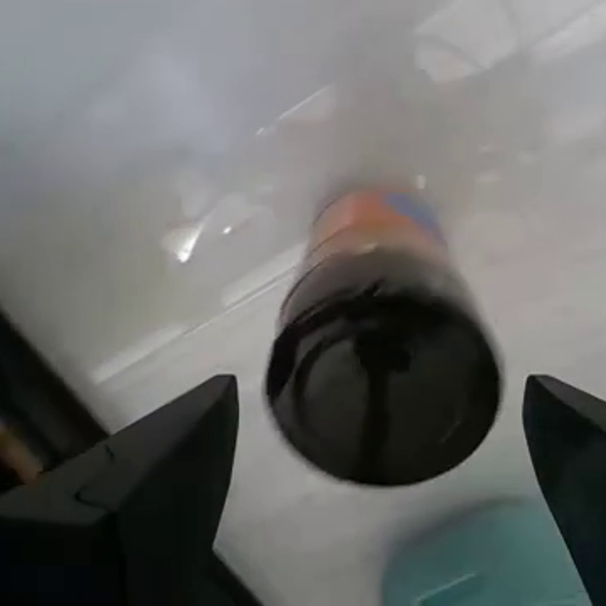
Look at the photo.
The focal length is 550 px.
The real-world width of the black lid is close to 4 centimeters.
